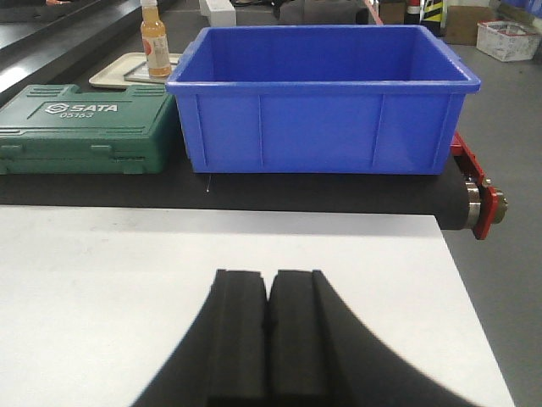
<question>Range to the surface at 425,178? Round it.</question>
<answer>Around 29 inches.</answer>
<question>hey which is further back, the surface at 84,19 or the surface at 295,333</question>
<answer>The surface at 84,19.</answer>
<question>please estimate depth for the surface at 242,185
Round it.</question>
<answer>Around 29 inches.</answer>
<question>The surface at 294,355 is how far from the camera? Round it.</question>
<answer>Around 3 inches.</answer>
